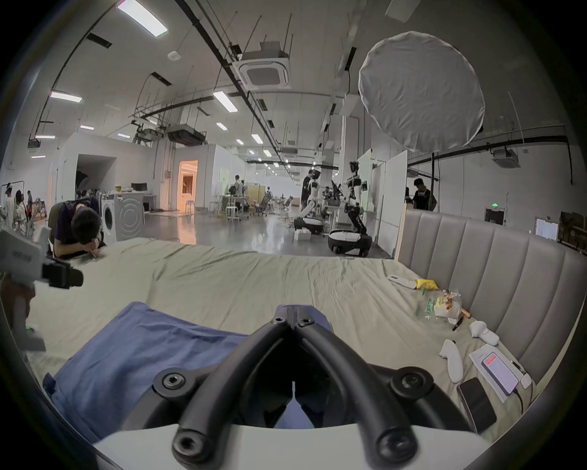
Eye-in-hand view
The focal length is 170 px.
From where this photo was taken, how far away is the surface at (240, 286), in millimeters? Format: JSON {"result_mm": 608}
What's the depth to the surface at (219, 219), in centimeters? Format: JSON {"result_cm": 532.2}
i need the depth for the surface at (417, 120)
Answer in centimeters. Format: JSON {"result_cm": 75.2}
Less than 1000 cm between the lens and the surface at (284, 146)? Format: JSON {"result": true}
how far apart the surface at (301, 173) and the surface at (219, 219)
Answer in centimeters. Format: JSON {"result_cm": 381.0}
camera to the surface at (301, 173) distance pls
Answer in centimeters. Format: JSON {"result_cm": 695.8}
